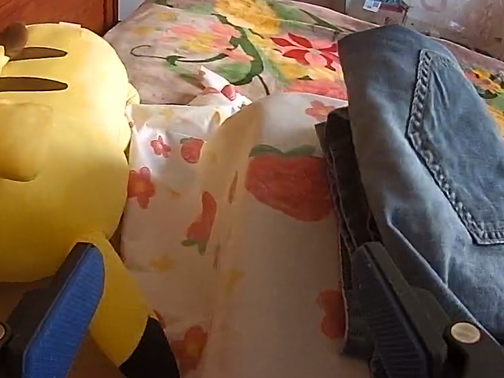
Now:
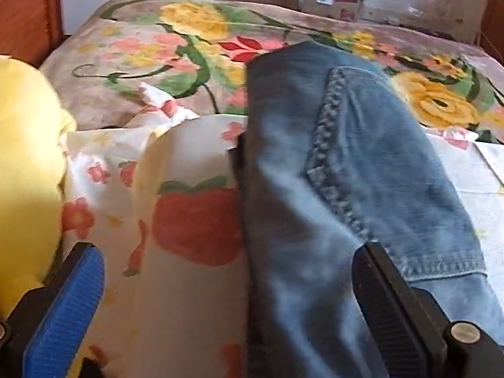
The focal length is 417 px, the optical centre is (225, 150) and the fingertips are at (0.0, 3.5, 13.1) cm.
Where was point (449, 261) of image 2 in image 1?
out of view
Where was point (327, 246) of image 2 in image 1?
[430, 205]
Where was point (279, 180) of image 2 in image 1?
[387, 141]
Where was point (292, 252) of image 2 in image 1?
[403, 207]
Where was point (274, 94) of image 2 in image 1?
[372, 67]
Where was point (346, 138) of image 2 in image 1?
[435, 111]
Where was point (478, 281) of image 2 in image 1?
out of view
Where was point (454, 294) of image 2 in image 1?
out of view
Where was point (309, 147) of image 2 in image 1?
[407, 115]
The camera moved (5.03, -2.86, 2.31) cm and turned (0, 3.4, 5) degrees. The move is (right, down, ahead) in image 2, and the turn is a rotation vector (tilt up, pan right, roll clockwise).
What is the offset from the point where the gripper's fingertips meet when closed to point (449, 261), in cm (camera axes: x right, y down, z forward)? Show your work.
Same point in image 1: out of view, so can't triangulate
Depth ≈ 19.0 cm
Right of the camera ≈ 11.7 cm
Down from the camera ≈ 5.8 cm
From the fingertips = (right, down, depth) − fingertips = (11.7, 5.8, 19.0) − (0.0, 3.5, 13.1) = (11.7, 2.3, 5.9) cm
Between the fingers? no
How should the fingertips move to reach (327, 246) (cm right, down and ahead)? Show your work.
Same point in image 1: (430, 205)
Lens distortion: too large to triangulate
Depth ≈ 18.4 cm
Right of the camera ≈ 4.7 cm
Down from the camera ≈ 4.5 cm
From the fingertips = (right, down, depth) − fingertips = (4.7, 4.5, 18.4) − (0.0, 3.5, 13.1) = (4.7, 1.0, 5.3) cm
Between the fingers? no
